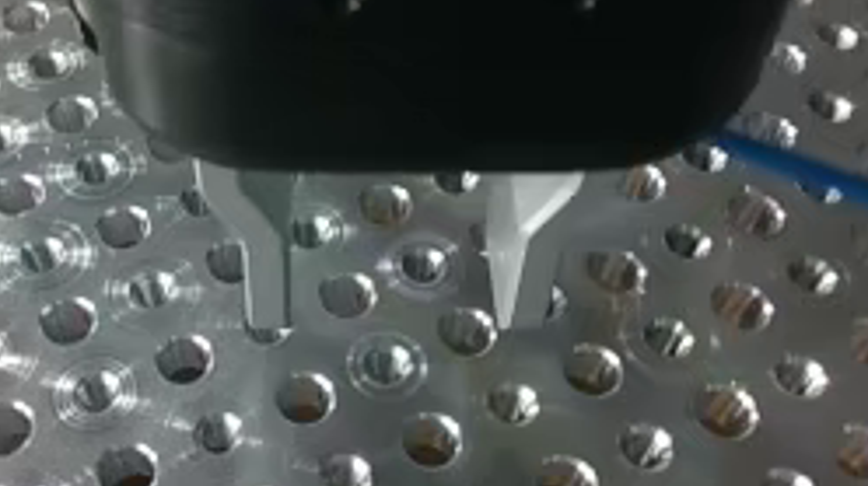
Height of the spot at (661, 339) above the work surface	0.00 m
